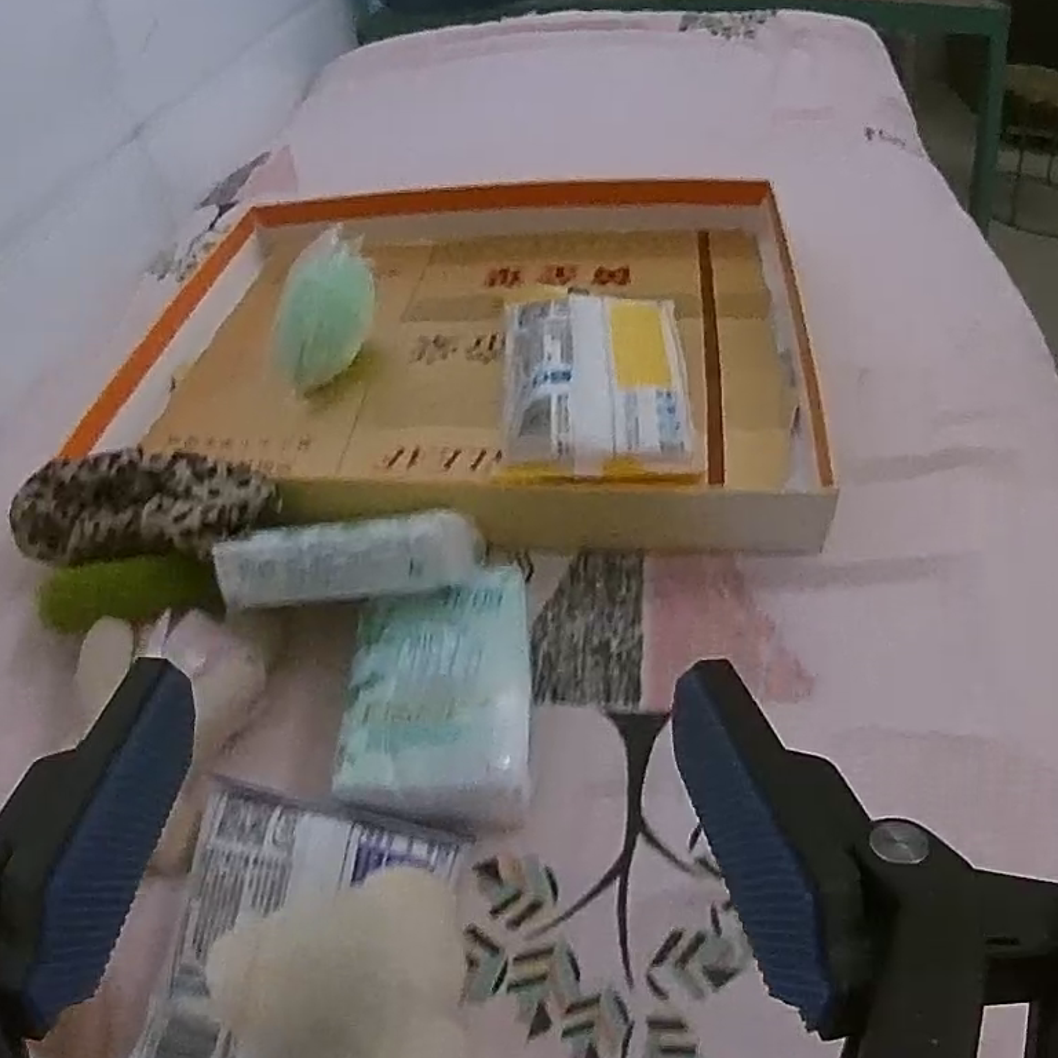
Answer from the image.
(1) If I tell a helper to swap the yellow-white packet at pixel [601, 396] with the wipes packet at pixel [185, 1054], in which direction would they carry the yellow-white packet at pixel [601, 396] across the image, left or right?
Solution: left
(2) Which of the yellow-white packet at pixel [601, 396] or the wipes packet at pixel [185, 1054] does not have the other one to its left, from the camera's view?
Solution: the wipes packet
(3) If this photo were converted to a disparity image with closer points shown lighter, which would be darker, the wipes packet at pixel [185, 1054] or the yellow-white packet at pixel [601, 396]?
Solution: the yellow-white packet
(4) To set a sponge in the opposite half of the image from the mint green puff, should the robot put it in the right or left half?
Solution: right
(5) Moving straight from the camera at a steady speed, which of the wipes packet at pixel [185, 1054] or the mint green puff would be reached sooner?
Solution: the wipes packet
